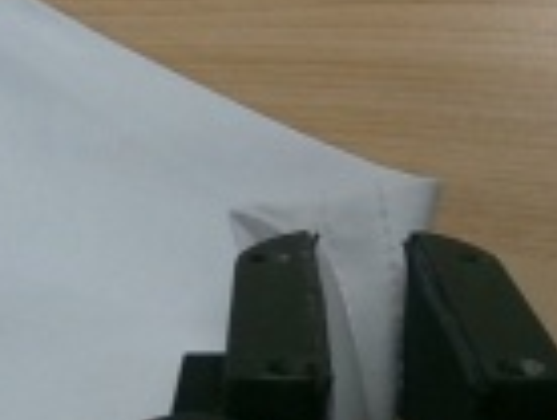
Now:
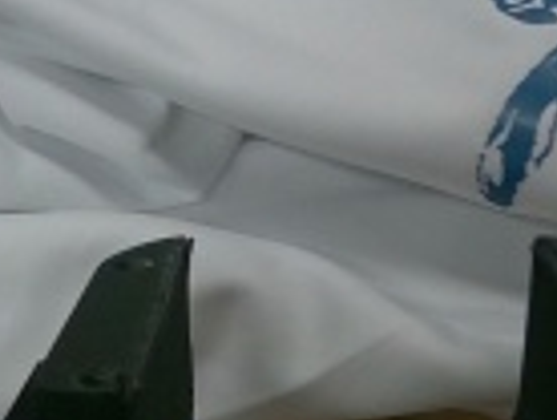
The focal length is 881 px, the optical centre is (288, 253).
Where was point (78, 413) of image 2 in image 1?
on the gripper
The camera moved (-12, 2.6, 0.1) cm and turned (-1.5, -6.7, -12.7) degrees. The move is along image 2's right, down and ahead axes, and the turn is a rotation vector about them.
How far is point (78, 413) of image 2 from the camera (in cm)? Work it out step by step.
In image 1: it moves with the camera, so can't triangulate
Depth ~ 6.7 cm
